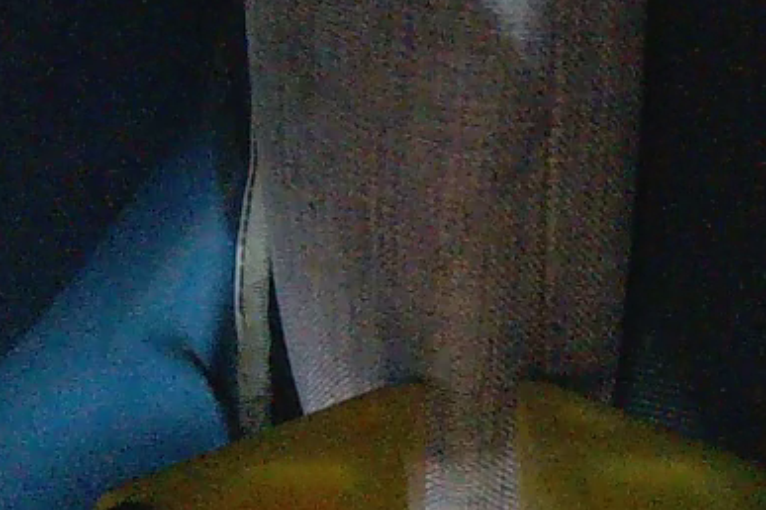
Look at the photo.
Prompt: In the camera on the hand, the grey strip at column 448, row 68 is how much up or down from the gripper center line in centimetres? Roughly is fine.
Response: 4 centimetres up in the wrist view.

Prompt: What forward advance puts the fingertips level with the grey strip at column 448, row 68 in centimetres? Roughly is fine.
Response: I'd say 1 centimetre.

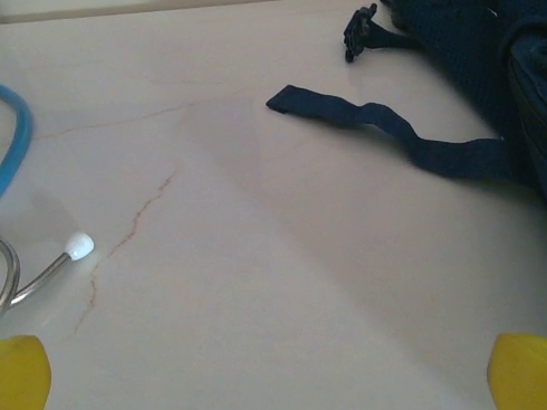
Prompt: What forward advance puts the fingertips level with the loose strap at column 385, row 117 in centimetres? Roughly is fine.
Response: I'd say 17 centimetres.

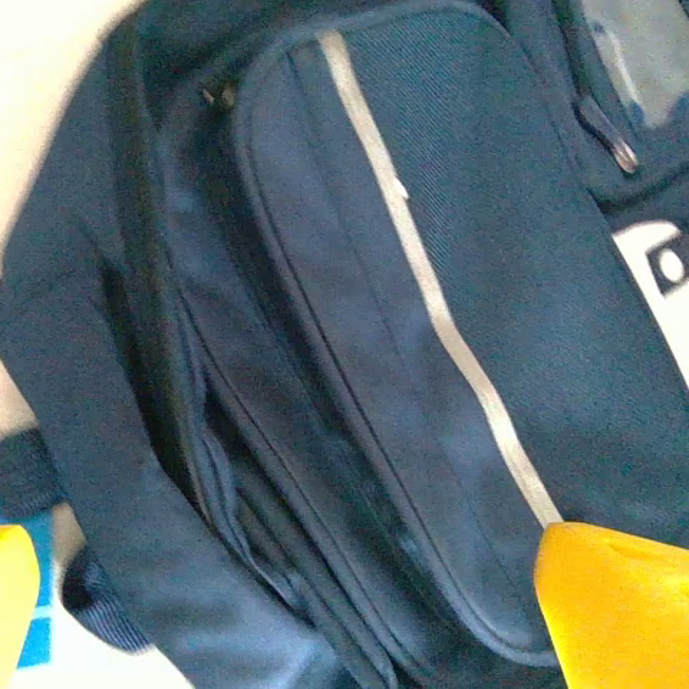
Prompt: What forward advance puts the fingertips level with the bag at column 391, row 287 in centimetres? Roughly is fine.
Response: I'd say 12 centimetres.

